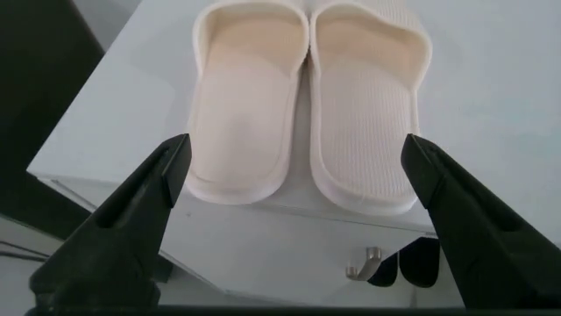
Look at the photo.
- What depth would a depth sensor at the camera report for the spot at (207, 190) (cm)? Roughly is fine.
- About 23 cm.
